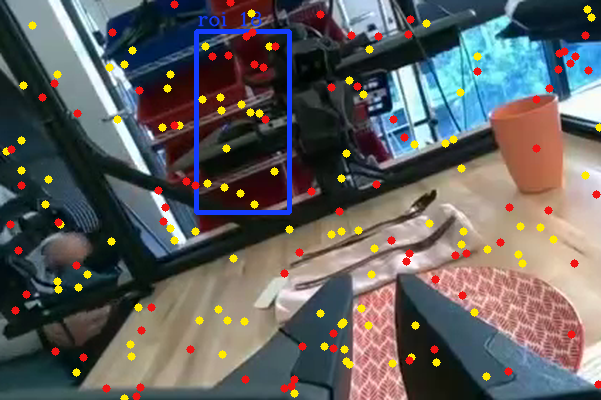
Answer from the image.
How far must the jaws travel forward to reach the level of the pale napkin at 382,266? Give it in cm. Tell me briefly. 37.4 cm forward.
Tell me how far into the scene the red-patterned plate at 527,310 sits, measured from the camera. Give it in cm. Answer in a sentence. That's 35.1 cm.
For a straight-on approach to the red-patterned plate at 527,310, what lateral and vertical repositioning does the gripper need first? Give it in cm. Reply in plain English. 13.6 cm right and 13.3 cm down to line up with the red-patterned plate at 527,310.
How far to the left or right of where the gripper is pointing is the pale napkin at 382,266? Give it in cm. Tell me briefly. Estimate: 4.0 cm right.
